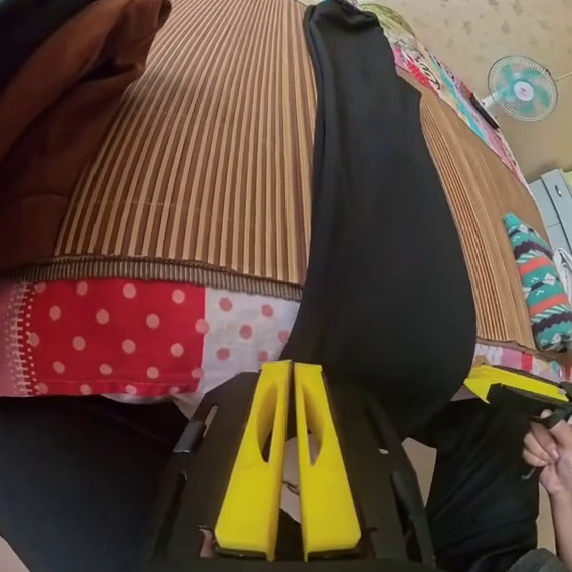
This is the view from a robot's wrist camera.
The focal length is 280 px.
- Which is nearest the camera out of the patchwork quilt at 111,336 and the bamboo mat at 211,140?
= patchwork quilt
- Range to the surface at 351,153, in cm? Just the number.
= 33.3
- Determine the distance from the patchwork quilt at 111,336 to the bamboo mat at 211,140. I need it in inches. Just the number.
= 7.4
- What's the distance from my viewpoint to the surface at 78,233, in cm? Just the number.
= 16.7
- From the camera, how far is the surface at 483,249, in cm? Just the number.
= 50.1
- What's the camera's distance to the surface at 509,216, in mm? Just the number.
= 677
